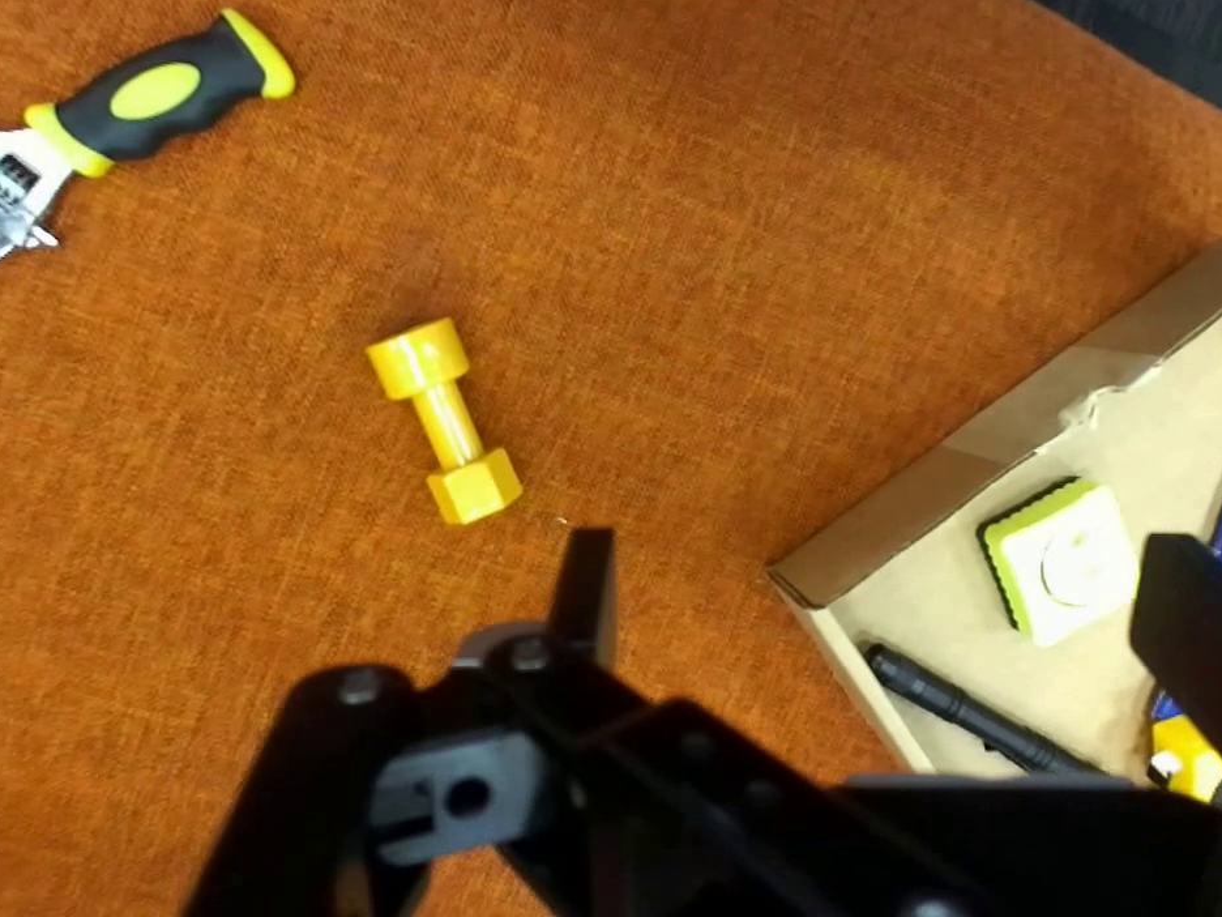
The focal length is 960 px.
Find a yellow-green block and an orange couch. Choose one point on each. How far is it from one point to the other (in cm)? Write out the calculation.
Yellow-green block: pixel (1062, 562), depth ≈ 37.7 cm
Orange couch: pixel (703, 276), depth ≈ 35.7 cm
Difference across the image ≈ 17.8 cm
Depth difference = 37.7 − 35.7 = 2.0 cm
Distance = √(difference across the image² + depth difference²) = √(17.8² + 2.0²) = 17.9 cm
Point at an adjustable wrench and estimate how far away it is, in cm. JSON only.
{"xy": [89, 132], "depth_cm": 29.8}
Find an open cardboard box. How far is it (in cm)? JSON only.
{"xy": [1043, 422], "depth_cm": 34.7}
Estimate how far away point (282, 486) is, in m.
0.340
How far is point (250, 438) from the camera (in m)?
0.336
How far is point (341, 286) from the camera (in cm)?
33.2
